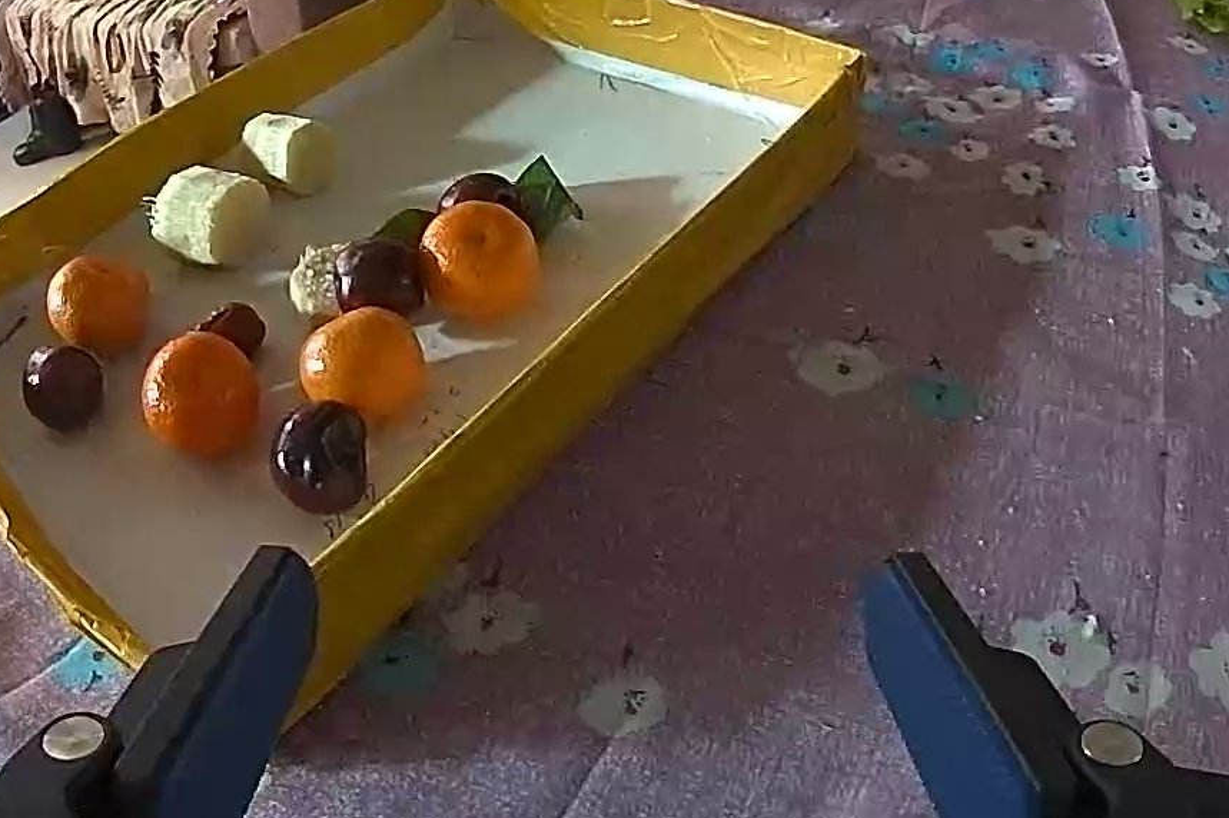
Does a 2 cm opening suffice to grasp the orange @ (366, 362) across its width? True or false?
false
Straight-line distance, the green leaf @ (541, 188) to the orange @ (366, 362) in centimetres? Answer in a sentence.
That's roughly 10.5 cm.
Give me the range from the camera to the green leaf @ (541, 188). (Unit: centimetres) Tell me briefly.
Estimated at 30.9 cm.
